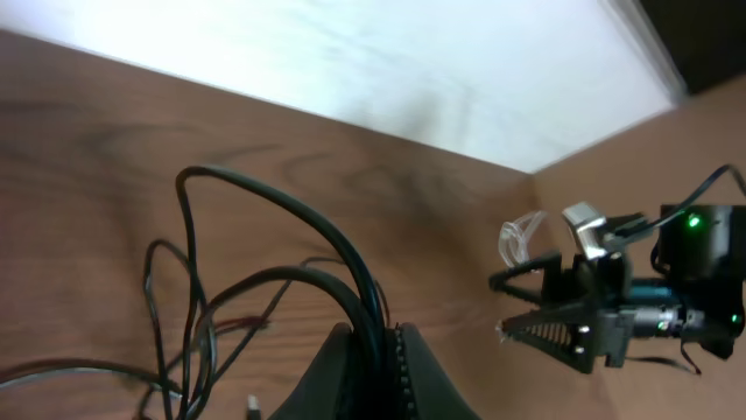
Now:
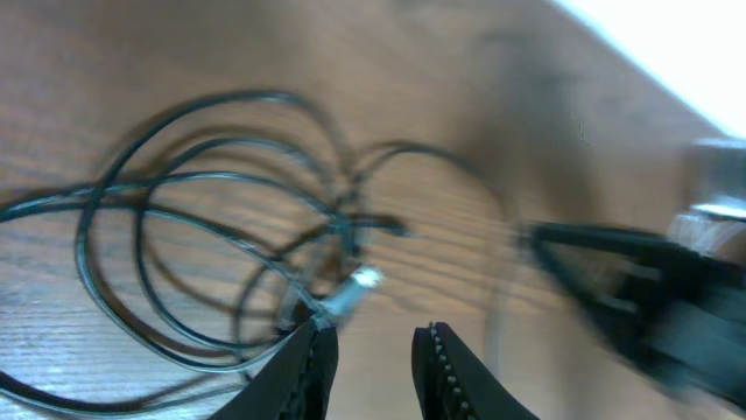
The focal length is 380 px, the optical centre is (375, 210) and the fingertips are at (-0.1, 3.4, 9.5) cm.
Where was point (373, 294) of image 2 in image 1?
[249, 380]
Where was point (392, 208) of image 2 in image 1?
[249, 308]
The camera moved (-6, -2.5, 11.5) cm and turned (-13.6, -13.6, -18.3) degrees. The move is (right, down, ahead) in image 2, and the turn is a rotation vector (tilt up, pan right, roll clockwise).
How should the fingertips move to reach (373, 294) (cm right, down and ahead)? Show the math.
Same point in image 1: (249, 380)
Lens distortion: small
Without the rotation = (249, 380) rotated by (13.6, 13.6, 18.3) degrees = (319, 247)
Disparity in x = 319 - 373 = -54 px
Pixels from centre = 319 - 375 = -56 px
Depth = (focal length · move right - pixels from centre · move ahead) / disparity = (380 · (-6) - (-56) · 11.5) / (-54) = (-2280 - (-644)) / (-54) = -1636 / (-54) = 30.3 cm
Right of the camera = (x - centre x) · depth / focal length = (373 - 375) · 30.3 / 380 = -0.2 cm
Down from the camera = (y - centre y) · depth / focal length = (294 - 210) · 30.3 / 380 = 6.7 cm
From the fingertips = (right, down, depth) - fingertips = (-0.2, 6.7, 30.3) - (-0.1, 3.4, 9.5) = (-0.1, 3.3, 20.8) cm
Would closing now pinch that exact spot? no
